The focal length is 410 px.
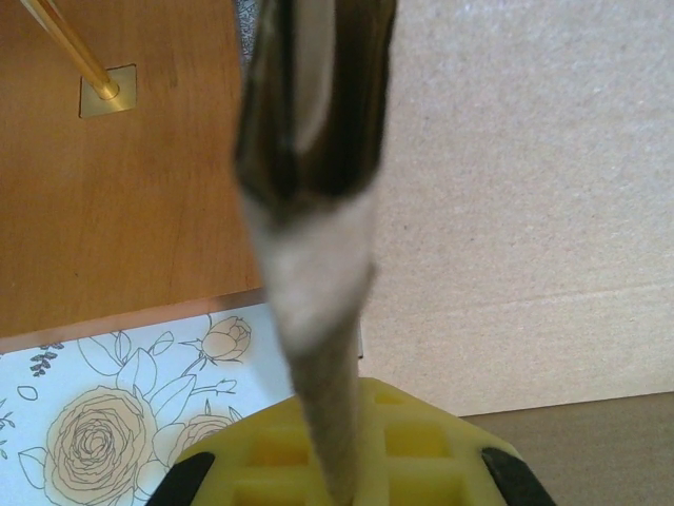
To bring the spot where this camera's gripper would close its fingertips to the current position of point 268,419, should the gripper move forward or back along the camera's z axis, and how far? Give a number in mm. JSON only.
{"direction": "back", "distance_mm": 19}

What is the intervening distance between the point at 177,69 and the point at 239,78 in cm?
3.0

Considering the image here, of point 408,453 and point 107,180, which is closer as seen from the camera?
point 408,453

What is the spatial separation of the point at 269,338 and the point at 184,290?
3.6 centimetres

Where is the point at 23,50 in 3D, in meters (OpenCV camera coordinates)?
(-0.150, -0.096, 0.193)

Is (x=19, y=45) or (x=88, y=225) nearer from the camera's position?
(x=88, y=225)

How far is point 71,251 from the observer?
15.4cm

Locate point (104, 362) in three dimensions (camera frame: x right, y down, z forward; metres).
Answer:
(-0.091, 0.042, 0.157)

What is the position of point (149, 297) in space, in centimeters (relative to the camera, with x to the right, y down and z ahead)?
(-6.8, 1.6, 14.6)

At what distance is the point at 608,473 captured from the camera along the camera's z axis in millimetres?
129

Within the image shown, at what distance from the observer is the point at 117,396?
0.498 ft

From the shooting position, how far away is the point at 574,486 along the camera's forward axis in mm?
130

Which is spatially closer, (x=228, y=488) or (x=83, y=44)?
(x=228, y=488)

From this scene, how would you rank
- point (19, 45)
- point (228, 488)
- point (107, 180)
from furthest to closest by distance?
point (19, 45), point (107, 180), point (228, 488)

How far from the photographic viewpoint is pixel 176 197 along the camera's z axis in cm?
16.0

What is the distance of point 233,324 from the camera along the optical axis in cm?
15.9

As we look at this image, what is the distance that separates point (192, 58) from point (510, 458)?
0.196 metres

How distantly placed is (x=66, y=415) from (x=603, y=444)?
0.617ft

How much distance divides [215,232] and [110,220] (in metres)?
0.043

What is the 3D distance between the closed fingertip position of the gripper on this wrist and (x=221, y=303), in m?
0.076

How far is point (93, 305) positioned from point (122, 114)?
0.084m

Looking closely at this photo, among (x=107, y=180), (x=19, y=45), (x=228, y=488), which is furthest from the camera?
(x=19, y=45)

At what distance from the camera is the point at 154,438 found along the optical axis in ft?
0.479

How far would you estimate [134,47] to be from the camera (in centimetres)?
19.0

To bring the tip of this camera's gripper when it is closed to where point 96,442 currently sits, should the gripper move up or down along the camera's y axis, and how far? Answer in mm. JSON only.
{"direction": "down", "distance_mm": 34}

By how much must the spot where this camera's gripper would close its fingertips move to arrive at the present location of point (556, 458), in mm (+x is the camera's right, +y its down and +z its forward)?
(69, 32, 39)

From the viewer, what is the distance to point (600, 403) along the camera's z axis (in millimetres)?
137
